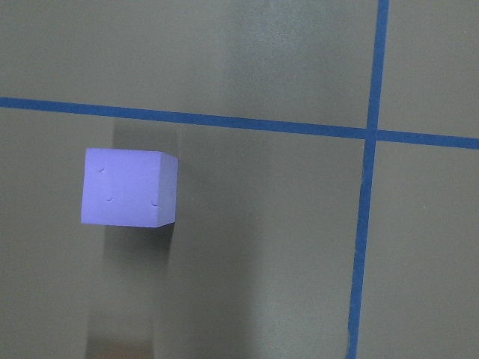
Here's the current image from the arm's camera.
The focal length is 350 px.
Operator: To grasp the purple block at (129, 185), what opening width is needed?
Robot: About 7.9cm, judging by the image.
